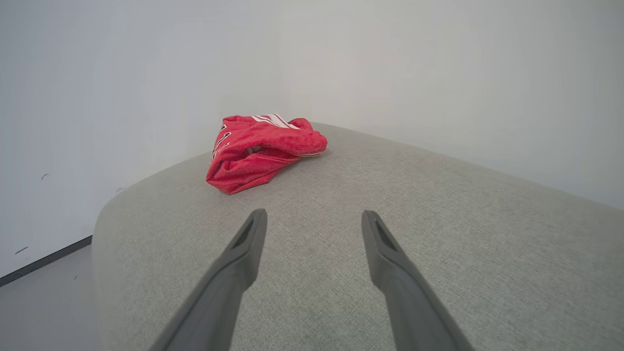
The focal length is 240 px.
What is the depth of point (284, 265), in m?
0.232
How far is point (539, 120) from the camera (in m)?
0.397
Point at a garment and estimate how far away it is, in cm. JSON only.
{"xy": [263, 143], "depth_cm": 35.9}
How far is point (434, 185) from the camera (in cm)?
31.1
